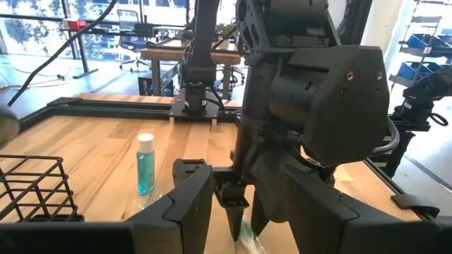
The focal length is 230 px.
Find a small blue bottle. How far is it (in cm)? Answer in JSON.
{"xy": [145, 154], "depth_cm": 31.5}
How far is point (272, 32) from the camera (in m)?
0.180
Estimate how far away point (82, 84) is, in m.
3.347
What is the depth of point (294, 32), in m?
0.187
